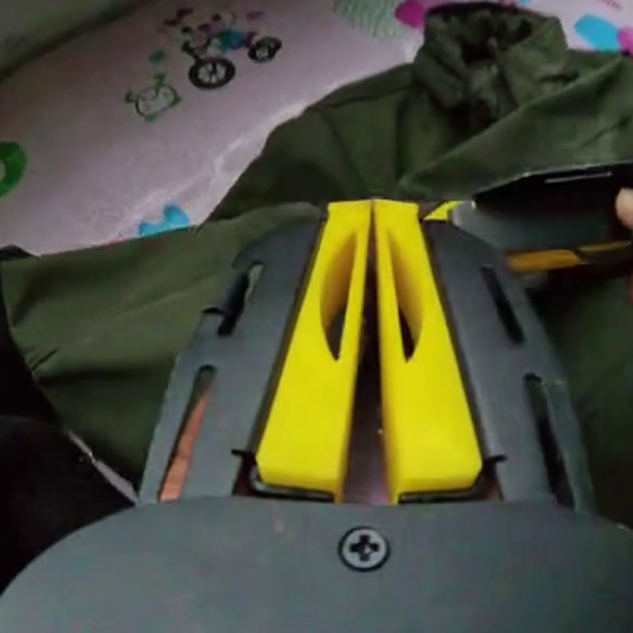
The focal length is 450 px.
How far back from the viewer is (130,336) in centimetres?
29.9

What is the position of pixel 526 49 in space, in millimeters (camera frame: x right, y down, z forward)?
(277, -341, 470)

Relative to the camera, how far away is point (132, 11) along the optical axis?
1.772 ft

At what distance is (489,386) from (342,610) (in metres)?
0.04

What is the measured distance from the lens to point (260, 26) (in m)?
0.54

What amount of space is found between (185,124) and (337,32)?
26.2cm

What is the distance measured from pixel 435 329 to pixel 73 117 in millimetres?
558

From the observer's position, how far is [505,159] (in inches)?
16.51

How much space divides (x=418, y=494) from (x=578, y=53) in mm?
725

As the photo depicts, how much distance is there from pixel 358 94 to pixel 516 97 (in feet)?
0.64

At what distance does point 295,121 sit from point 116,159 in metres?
0.21

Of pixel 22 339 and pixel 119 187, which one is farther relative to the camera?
pixel 119 187

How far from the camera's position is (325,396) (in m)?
0.08

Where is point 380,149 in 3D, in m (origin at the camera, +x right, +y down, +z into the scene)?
(0.064, -0.168, 0.426)

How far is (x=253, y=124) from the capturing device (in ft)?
1.56

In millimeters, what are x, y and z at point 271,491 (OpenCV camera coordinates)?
(-7, 28, 69)

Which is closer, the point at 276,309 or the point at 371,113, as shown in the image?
the point at 276,309

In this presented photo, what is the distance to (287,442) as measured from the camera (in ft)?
0.24

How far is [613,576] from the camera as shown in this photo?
1.87 inches

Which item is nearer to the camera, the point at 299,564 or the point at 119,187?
the point at 299,564

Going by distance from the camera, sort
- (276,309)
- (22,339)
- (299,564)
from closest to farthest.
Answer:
1. (299,564)
2. (276,309)
3. (22,339)

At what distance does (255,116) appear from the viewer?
0.48m

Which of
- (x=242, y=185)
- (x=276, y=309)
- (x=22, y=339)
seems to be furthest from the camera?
(x=242, y=185)
